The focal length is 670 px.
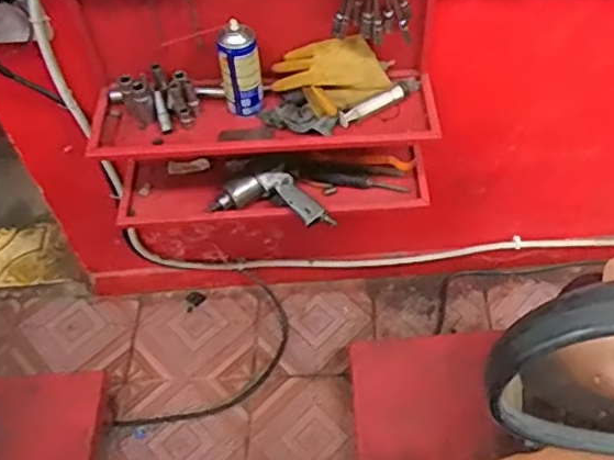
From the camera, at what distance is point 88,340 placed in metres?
1.68

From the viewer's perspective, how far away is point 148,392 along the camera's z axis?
161.9 cm

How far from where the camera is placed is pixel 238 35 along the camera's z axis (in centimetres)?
103.4

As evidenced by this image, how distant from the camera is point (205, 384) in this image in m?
1.61

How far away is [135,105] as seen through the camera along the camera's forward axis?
1152 millimetres

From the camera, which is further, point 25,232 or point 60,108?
point 25,232

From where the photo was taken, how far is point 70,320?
170.1 cm

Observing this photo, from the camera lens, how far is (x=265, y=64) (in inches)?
44.25

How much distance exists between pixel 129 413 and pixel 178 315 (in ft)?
0.81

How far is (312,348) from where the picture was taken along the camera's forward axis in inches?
64.68

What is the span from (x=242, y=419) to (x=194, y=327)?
257mm

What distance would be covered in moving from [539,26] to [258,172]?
56.7 cm

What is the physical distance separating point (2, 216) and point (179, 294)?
0.60 m

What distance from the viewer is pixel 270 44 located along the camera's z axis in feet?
3.62

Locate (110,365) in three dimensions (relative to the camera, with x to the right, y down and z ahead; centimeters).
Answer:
(-45.2, 30.9, 164.5)

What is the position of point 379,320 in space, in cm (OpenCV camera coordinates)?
(18.5, 22.6, 169.6)

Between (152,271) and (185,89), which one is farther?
(152,271)

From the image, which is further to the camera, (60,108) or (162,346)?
(162,346)

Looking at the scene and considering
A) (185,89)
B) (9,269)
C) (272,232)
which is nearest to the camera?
(185,89)

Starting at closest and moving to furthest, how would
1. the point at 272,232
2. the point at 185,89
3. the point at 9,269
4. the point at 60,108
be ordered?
the point at 185,89, the point at 60,108, the point at 272,232, the point at 9,269

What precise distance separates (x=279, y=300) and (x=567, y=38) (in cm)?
94.3

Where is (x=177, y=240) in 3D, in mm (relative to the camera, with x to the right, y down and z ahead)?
(-296, 22, 1588)

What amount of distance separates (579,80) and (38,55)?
96.5cm
